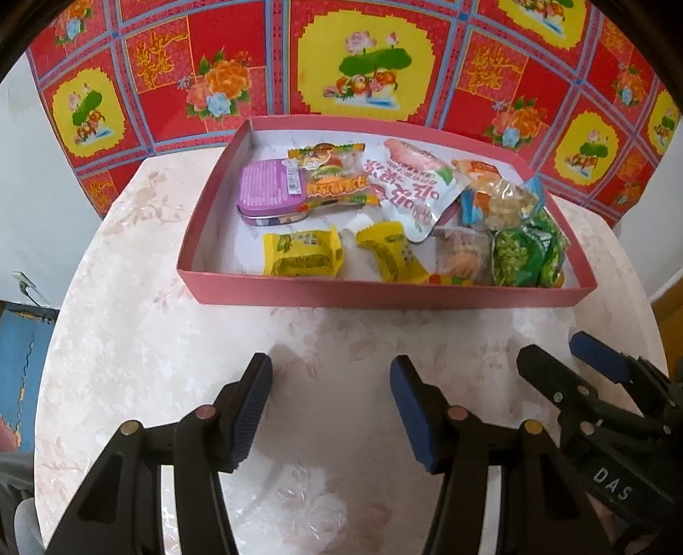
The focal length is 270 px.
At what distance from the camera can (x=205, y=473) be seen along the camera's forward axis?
4.7 centimetres

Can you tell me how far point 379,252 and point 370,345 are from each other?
51 millimetres

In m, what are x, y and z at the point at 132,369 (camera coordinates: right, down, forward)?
(-0.114, 0.049, 0.108)

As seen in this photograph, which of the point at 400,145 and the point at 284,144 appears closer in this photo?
the point at 400,145

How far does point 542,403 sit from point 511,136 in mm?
257

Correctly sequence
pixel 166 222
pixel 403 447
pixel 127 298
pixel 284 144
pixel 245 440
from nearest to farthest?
pixel 245 440, pixel 403 447, pixel 127 298, pixel 166 222, pixel 284 144

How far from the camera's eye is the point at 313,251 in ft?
0.454

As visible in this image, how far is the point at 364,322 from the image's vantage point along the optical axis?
0.141 m

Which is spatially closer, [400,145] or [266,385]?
[266,385]

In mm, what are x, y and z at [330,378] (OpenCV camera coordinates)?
(-5, 48, 123)

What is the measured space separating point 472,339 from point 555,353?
7.6cm

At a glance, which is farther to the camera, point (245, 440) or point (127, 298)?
point (127, 298)

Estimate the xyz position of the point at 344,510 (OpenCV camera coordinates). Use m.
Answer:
(0.003, 0.103, 0.087)

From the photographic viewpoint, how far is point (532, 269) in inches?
5.11

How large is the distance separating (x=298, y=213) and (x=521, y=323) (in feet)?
0.538

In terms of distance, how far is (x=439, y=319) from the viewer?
0.146 meters

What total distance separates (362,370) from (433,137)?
0.221 metres

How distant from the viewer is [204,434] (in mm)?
61

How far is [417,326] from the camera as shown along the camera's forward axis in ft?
0.468

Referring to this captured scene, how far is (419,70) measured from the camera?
17.6 centimetres

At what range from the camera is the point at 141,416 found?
9.6 cm

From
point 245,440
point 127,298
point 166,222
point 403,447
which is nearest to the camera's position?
point 245,440

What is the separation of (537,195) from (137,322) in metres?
0.258
